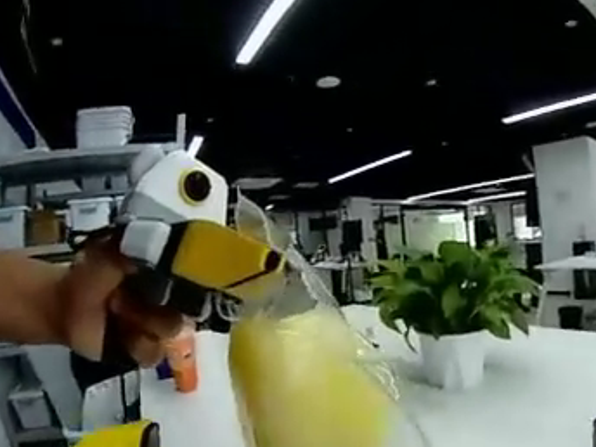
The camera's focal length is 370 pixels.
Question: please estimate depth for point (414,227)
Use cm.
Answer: 572

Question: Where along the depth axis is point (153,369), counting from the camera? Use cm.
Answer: 107

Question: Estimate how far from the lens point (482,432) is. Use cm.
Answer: 47

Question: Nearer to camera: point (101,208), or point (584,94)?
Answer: point (101,208)

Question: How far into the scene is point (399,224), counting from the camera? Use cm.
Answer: 573

